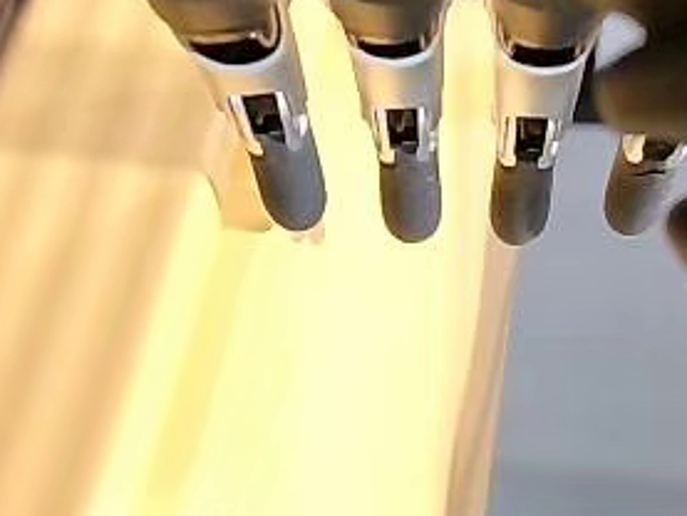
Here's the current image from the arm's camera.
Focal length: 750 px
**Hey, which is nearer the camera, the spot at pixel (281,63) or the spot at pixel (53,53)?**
spot at pixel (281,63)

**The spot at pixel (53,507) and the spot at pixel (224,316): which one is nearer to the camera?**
spot at pixel (53,507)

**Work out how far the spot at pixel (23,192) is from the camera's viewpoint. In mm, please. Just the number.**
134

